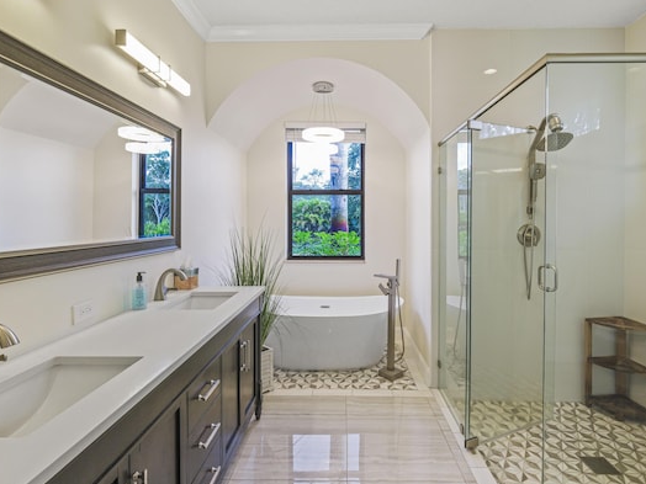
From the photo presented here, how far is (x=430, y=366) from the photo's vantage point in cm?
294

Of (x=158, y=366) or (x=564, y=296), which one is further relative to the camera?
(x=564, y=296)

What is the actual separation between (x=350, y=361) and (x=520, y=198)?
187 centimetres

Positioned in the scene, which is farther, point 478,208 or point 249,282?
point 249,282

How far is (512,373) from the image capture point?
92.5 inches

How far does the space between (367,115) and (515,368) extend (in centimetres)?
281

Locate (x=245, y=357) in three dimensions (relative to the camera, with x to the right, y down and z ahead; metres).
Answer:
(-0.43, 0.66, 2.19)

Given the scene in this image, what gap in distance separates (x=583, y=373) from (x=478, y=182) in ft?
4.46

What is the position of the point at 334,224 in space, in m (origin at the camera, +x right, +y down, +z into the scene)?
(0.14, -0.19, 4.21)

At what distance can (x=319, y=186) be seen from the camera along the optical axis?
4218 millimetres

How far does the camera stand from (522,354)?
90.0 inches

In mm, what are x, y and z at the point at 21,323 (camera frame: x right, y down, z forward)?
(-1018, 276, 1332)

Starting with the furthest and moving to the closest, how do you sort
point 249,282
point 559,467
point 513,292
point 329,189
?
point 329,189 > point 249,282 > point 513,292 > point 559,467

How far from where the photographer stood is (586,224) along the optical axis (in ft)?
7.29

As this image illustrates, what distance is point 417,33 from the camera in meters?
2.84

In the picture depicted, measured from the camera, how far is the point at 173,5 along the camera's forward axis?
2445 millimetres

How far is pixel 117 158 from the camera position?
185 centimetres

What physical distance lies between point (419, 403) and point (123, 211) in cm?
228

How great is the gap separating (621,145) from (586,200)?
0.39 meters

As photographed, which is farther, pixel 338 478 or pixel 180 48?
pixel 180 48

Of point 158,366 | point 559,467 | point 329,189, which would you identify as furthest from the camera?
point 329,189

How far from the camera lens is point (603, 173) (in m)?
2.24

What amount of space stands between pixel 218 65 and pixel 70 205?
6.11 ft
